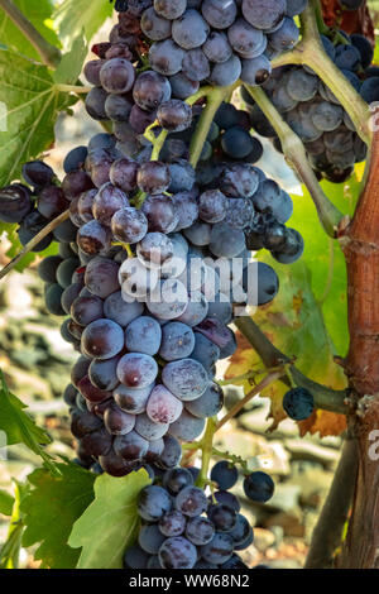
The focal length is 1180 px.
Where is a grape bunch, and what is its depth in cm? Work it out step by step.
Position in the image: (195, 521)
Edges: (124, 555), (273, 485)
Size in the image = sqrt((273 - 124)**2 + (555 - 485)**2) = 165 px
True size ~ 6.4 cm
Distance = focal length * true size / size in the image = 1180 * 6.4 / 165 = 45.8 cm
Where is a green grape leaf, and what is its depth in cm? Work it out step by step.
Position in the image: (56, 512)
Edges: (44, 566), (66, 464)
Size in the image = sqrt((66 - 44)**2 + (566 - 464)**2) = 104 px
True size ~ 4.4 cm
Distance = focal length * true size / size in the image = 1180 * 4.4 / 104 = 49.9 cm
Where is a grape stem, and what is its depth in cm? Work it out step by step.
Position in the image: (298, 162)
Edges: (248, 85), (335, 235)
Size in the image = sqrt((335 - 248)**2 + (235 - 85)**2) = 173 px
True size ~ 6.4 cm
Distance = focal length * true size / size in the image = 1180 * 6.4 / 173 = 43.7 cm
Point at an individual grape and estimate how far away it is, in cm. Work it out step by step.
Position in the image: (185, 378)
Edges: (163, 369), (206, 387)
Size in the image = sqrt((206 - 163)**2 + (387 - 369)**2) = 47 px
True size ~ 1.5 cm
Distance = focal length * true size / size in the image = 1180 * 1.5 / 47 = 37.7 cm
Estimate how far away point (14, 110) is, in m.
0.471
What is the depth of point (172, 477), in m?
0.461
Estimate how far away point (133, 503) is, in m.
0.470
